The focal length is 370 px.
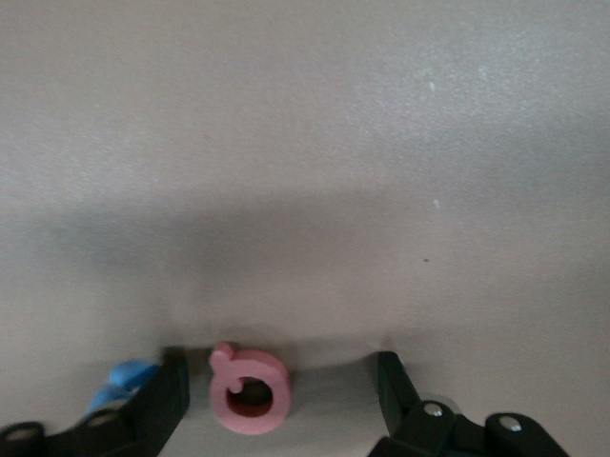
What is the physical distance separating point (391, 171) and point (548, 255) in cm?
6.8

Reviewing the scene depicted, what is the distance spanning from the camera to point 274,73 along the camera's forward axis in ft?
0.43

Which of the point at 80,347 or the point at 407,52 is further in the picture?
the point at 80,347

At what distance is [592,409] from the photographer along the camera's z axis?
0.15 m

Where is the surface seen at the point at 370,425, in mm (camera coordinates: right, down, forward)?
(26, 81, 152)

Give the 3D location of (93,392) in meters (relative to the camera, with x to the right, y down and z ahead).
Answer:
(-0.090, 0.069, 0.154)

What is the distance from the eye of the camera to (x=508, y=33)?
12.7cm

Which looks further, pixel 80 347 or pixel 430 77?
pixel 80 347

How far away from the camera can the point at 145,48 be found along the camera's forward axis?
0.435 ft

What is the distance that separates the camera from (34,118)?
13.8 centimetres

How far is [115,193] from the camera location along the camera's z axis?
0.463ft

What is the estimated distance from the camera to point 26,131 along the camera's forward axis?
0.456 ft

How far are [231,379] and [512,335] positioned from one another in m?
0.11

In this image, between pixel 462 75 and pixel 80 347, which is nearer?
pixel 462 75

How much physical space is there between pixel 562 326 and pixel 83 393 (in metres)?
0.20

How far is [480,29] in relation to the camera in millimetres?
128

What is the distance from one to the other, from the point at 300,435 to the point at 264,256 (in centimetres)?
7.8

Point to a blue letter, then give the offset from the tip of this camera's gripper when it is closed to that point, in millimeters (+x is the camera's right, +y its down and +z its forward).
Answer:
(122, 378), offset (-59, -4, -26)
